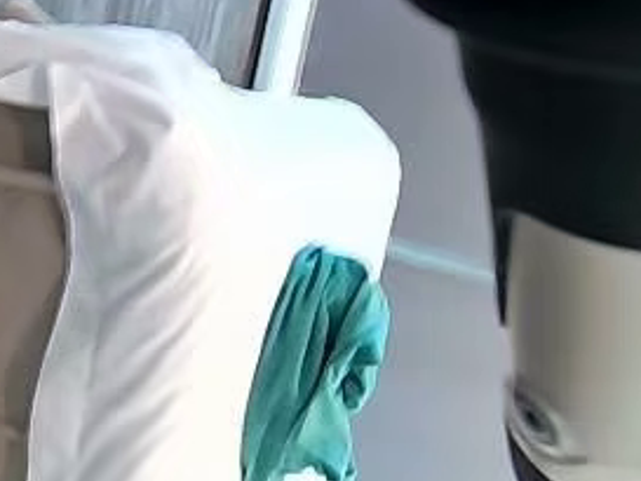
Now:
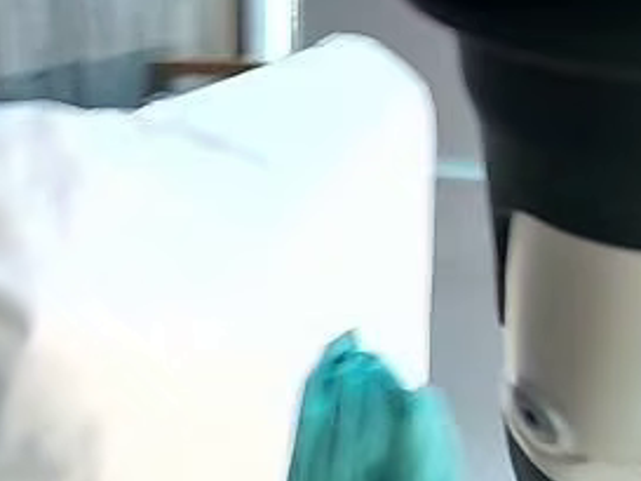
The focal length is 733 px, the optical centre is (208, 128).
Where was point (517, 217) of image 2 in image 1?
on the gripper
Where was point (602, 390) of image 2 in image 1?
on the gripper
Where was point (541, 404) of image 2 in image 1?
on the gripper
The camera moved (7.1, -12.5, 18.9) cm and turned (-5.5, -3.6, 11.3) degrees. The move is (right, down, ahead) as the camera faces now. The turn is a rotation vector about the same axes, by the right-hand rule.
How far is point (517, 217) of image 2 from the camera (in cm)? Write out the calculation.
Match in image 1: it moves with the camera, so can't triangulate
Estimated depth ≈ 8.1 cm
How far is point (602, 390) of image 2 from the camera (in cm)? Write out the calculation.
Match in image 1: it moves with the camera, so can't triangulate
Estimated depth ≈ 8.1 cm
